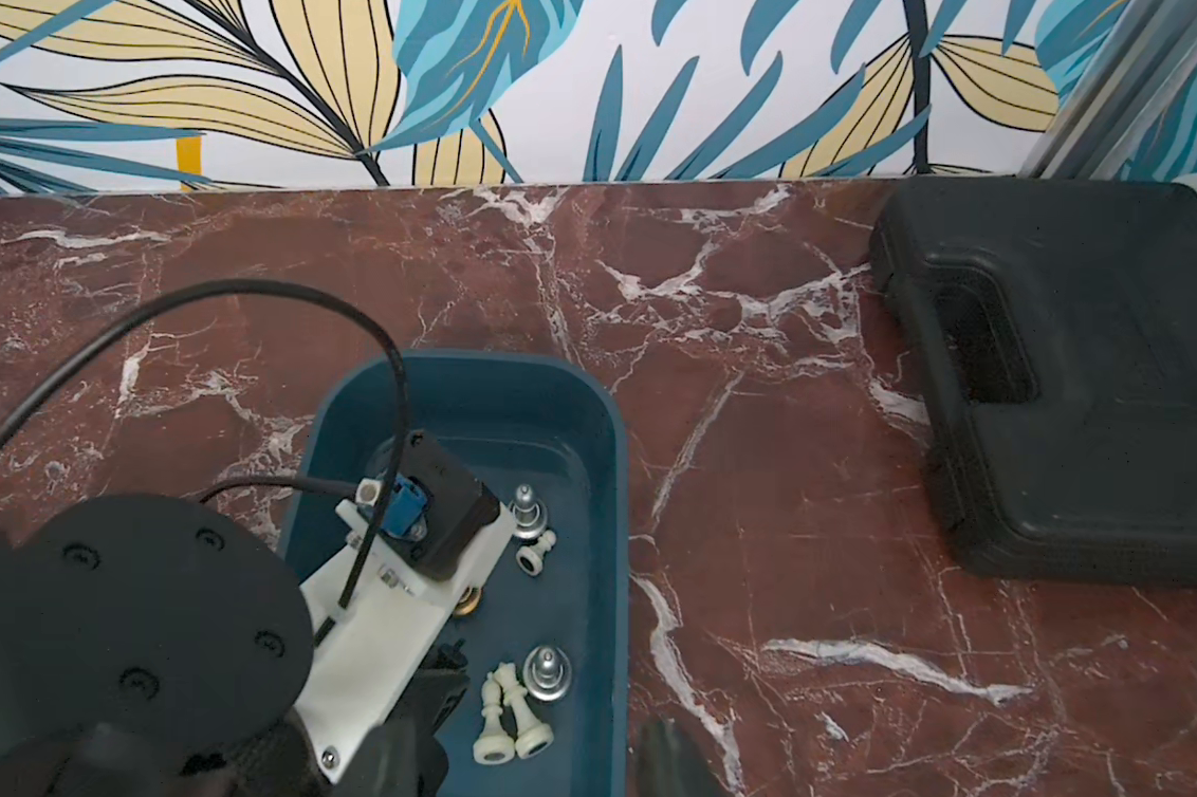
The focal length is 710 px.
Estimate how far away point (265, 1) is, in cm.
47.5
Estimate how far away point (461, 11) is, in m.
0.481
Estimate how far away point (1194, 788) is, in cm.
33.5
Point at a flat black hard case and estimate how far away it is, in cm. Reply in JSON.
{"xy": [1113, 408], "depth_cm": 36.8}
